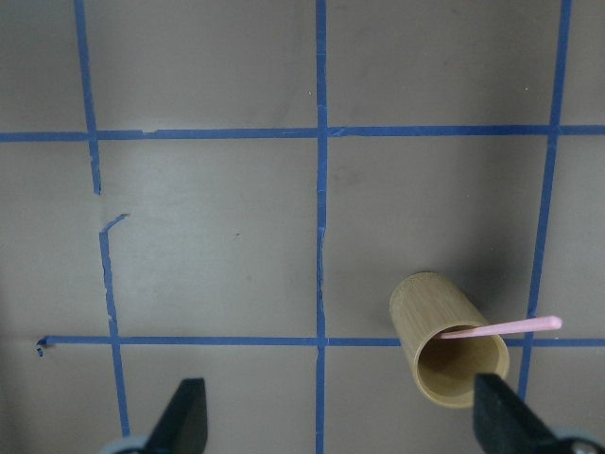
What's the camera depth reading for the point at (247, 247)?
48.9 centimetres
Please report the distance between the lens and the point at (430, 100).
44.6 centimetres
How far is the point at (161, 378) from where the picture was taken?
53.1 centimetres
Depth of the point at (460, 41) from the viewer?
43.2 centimetres
